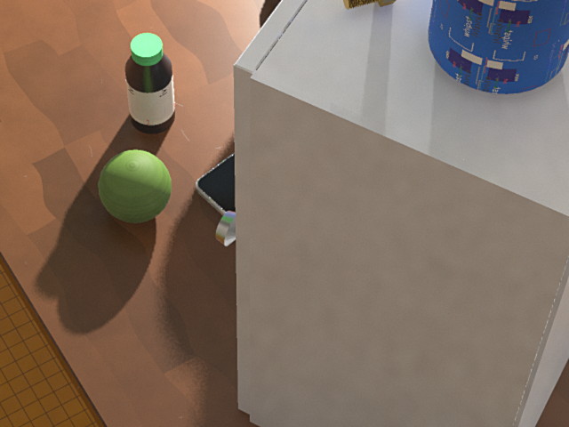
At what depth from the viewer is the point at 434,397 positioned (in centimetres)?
110.4

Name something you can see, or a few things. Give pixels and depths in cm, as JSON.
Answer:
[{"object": "bottle", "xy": [149, 85], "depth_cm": 142.1}]

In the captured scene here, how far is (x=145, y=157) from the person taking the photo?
138.6 centimetres

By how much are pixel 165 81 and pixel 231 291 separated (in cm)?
21.6

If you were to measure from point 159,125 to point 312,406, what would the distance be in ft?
1.266

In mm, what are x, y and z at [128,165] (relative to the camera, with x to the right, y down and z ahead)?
(-146, -44, 1375)

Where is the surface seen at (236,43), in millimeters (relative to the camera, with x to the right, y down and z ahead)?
(-50, -180, 1555)

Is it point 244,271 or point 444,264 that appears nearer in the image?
point 444,264

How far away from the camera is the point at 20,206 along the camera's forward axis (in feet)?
4.694

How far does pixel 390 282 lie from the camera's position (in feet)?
3.323

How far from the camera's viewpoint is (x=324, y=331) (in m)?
1.112

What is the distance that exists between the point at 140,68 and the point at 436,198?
1.860 ft

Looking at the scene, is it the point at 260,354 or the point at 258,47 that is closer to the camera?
the point at 258,47

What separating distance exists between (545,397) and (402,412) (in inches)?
6.81

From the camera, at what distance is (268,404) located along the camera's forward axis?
126.0 cm

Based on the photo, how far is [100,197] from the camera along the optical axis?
1.394 meters

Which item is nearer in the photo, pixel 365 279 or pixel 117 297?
pixel 365 279

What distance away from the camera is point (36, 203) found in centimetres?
143.4
